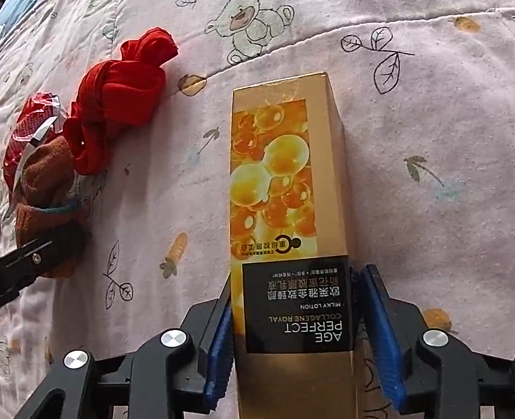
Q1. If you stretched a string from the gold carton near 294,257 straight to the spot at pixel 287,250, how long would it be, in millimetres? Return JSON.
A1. {"value_mm": 3}

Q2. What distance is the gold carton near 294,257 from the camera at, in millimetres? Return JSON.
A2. {"value_mm": 95}

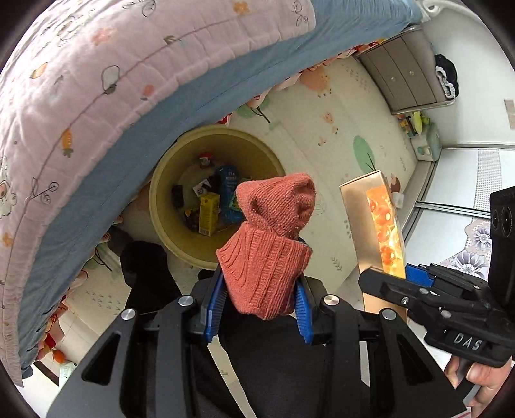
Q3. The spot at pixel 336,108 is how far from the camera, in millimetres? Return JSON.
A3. {"value_mm": 738}

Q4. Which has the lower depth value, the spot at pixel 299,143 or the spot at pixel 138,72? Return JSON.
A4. {"value": "spot at pixel 138,72"}

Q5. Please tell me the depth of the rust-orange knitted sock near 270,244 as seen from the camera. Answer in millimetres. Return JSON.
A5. {"value_mm": 87}

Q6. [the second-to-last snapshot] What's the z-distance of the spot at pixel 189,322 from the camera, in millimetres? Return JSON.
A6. {"value_mm": 94}

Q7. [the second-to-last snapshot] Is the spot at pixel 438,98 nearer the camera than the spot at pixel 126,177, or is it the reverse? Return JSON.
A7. {"value": "spot at pixel 438,98"}

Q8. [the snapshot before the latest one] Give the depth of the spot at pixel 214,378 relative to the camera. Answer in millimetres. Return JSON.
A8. {"value_mm": 74}

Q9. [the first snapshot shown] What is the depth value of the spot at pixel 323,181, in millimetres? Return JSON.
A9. {"value_mm": 97}

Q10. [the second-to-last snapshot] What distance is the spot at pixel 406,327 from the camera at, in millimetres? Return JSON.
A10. {"value_mm": 79}

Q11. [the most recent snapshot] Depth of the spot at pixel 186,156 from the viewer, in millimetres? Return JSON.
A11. {"value_mm": 443}

